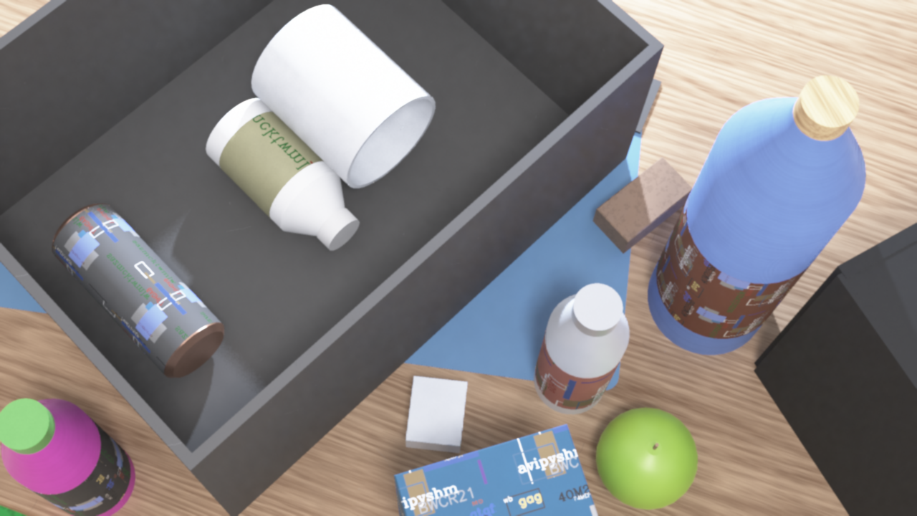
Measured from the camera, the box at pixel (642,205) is 938mm away.
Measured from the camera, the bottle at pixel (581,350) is 786mm away.
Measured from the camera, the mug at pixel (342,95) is 871mm away.
